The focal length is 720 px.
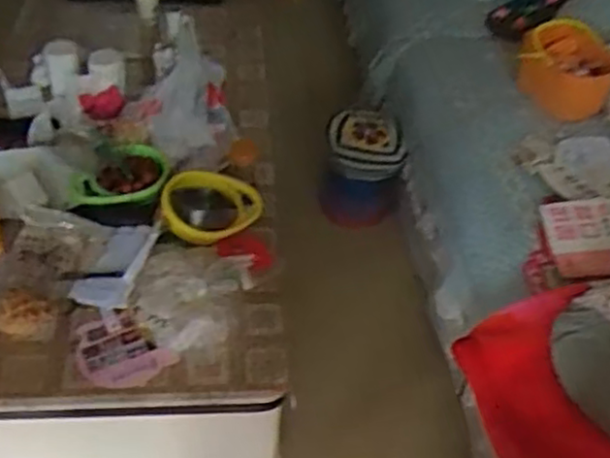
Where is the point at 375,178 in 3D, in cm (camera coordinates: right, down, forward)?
(19.6, -14.1, 198.9)

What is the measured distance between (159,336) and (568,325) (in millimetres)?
713

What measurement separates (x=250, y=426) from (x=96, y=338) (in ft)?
1.071

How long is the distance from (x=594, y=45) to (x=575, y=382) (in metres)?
1.008

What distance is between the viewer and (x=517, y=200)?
158.9 centimetres

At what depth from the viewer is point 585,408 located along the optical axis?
1164 mm

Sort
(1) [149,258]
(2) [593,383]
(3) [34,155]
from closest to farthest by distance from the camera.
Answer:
1. (2) [593,383]
2. (1) [149,258]
3. (3) [34,155]

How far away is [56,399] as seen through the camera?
1.197 m

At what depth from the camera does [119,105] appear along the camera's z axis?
5.698 ft

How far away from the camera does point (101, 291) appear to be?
1.319 metres

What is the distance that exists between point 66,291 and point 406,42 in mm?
1399

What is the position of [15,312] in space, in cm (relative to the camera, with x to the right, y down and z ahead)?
(-50.1, 14.5, 124.0)

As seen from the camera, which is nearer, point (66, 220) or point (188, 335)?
point (188, 335)

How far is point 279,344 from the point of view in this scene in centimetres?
133.2

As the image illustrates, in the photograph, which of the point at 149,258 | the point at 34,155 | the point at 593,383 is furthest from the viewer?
the point at 34,155

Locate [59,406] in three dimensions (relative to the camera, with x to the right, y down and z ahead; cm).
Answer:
(-41.2, 29.7, 120.6)

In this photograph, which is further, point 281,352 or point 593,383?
point 281,352

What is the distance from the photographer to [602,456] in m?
1.127

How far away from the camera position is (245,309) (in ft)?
4.336

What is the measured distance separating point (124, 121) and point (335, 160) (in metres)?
0.597

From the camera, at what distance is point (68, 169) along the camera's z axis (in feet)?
5.000

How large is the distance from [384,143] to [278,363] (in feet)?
2.886

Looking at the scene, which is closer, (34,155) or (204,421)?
(204,421)
